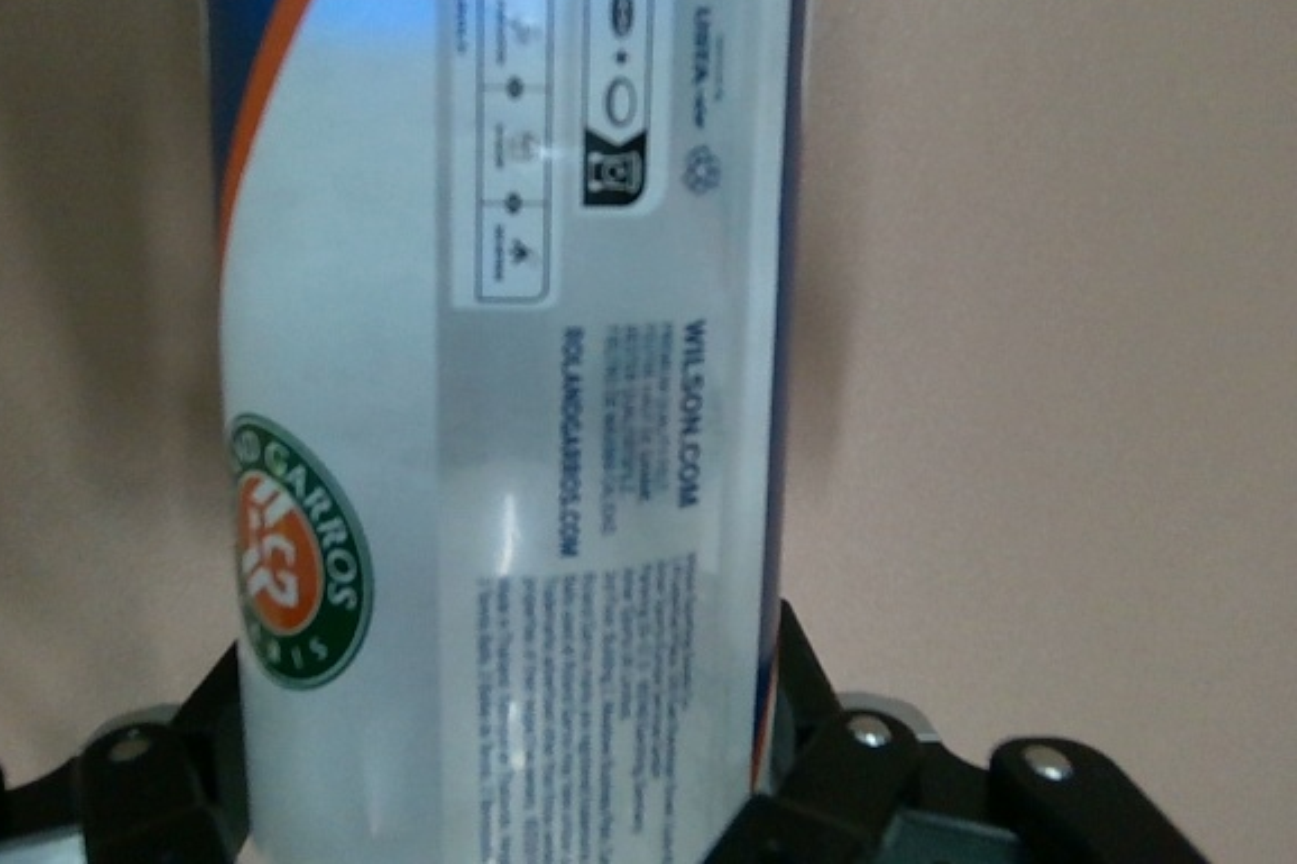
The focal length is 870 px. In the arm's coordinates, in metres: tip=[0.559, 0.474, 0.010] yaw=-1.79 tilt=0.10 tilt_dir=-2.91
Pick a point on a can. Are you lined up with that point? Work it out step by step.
Can: pixel (514, 301)
Where the gripper would land: (527, 619)
Offset right in the image ≈ 0.001 m
Offset up in the image ≈ 0.078 m
Image right, in the arm's axes = (cos(yaw), sin(yaw)) = (cos(-1.79), sin(-1.79)) = (-0.217, -0.976)
Image up, in the arm's axes = (-sin(yaw), cos(yaw)) = (0.976, -0.217)
Move = offset right · image right + offset up · image up = 0.001 · (-0.217, -0.976) + 0.078 · (0.976, -0.217) = (0.076, -0.018) m
New position = tip + move = (0.559, 0.474) + (0.076, -0.018) = (0.635, 0.456) m
Distance to move = √(0.076² + (-0.018)²) = 0.078 m
Lined up (within 0.02 m)? 0.078 ≥ 0.02, so no
